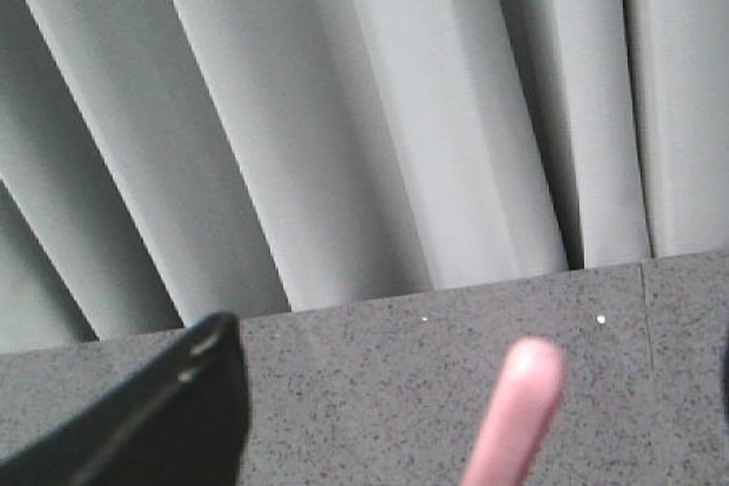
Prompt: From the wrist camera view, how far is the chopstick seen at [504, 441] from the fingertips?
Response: The fingertips are 0.5 in from the chopstick seen at [504, 441].

